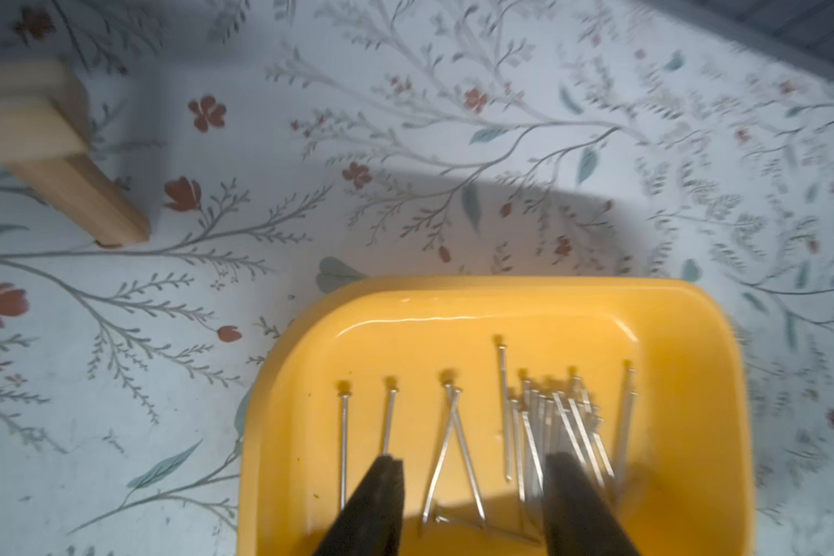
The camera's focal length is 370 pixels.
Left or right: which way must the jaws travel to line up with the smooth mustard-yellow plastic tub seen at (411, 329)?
Left
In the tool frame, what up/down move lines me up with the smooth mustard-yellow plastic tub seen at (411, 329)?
Down by 3.6 centimetres
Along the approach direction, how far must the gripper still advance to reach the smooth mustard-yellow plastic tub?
~10.5 centimetres
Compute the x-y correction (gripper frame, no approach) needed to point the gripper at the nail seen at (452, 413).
Left by 0.9 centimetres, down by 7.5 centimetres
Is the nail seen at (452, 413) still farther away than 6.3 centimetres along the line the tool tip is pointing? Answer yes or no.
Yes
